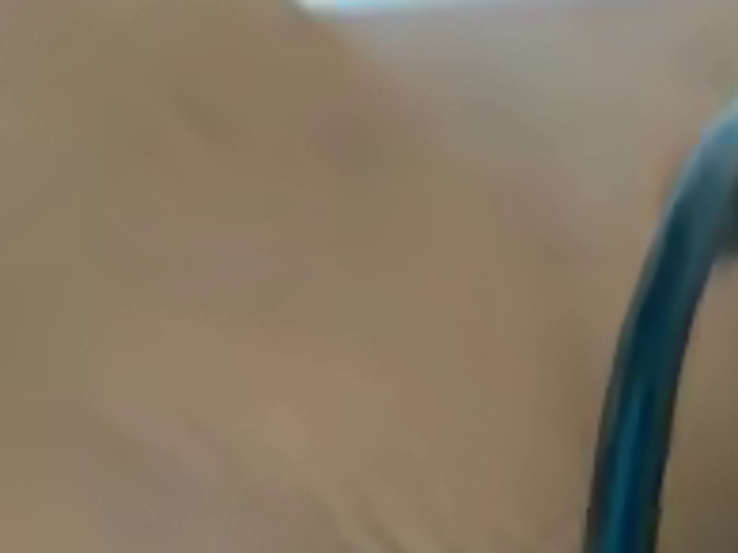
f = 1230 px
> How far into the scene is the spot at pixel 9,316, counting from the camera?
I'd estimate 93.0 centimeters.
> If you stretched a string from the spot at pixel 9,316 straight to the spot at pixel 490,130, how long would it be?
Somewhere around 44.6 centimeters.
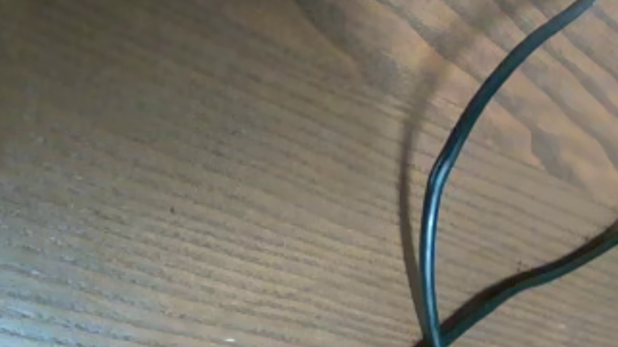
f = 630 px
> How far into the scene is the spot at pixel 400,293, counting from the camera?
I'd estimate 20.9 centimeters.
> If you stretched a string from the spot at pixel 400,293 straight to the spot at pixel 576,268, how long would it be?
Somewhere around 9.1 centimeters.
